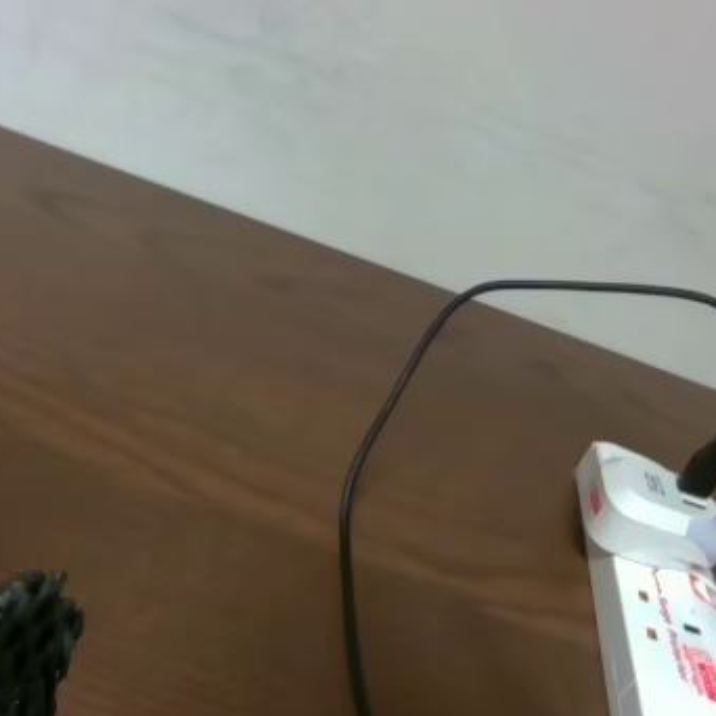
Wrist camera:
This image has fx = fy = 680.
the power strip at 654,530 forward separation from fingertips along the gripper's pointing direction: 19.8 cm
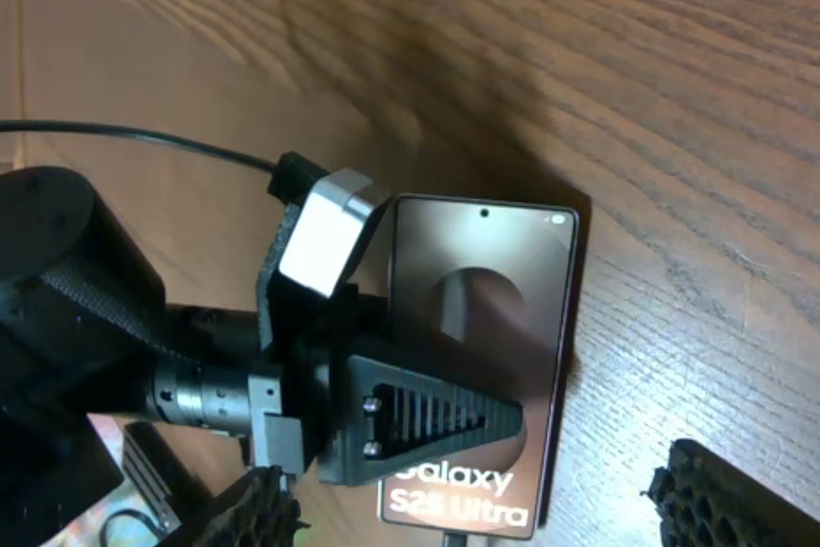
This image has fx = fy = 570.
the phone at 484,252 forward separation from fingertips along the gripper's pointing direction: 15.6 cm
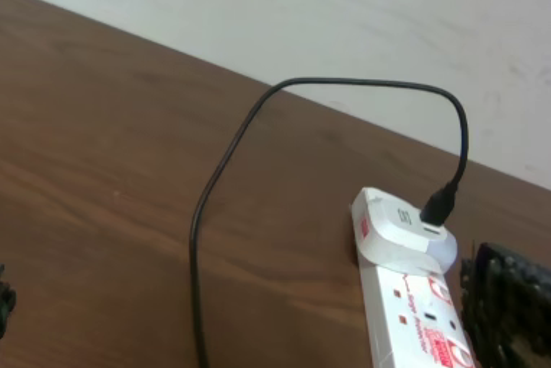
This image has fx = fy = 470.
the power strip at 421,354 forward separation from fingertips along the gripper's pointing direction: 12.8 cm
